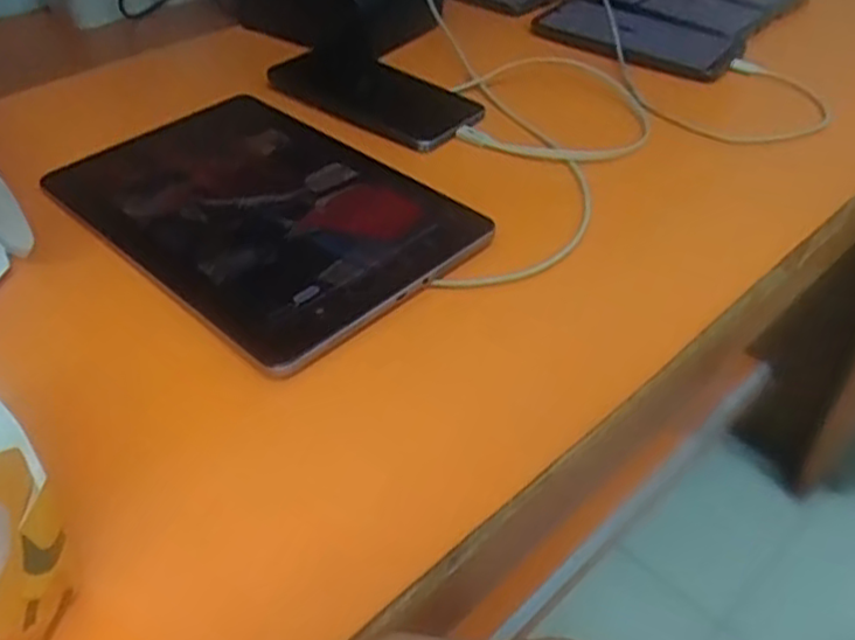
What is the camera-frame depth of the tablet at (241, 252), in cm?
47.0
